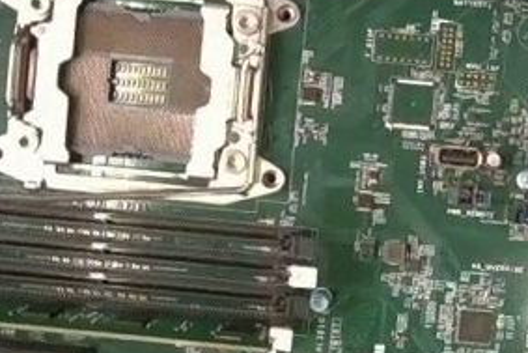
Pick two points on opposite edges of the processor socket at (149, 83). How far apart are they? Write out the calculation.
True size ≈ 8.4 cm
Endpoints: (10, 72), (261, 93)
Size in the image = √((261 − 10)² + (93 − 72)²) = 252 px
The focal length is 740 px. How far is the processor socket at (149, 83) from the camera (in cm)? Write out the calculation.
Depth = focal length × true size ÷ size in the image = 740 × 8.4 ÷ 252 = 24.7 cm
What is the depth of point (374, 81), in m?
0.252
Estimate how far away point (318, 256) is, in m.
0.252
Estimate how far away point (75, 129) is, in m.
0.248
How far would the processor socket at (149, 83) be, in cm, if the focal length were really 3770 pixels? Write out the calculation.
Depth = focal length × true size ÷ size in the image = 3770 × 8.4 ÷ 252 = 125.7 cm
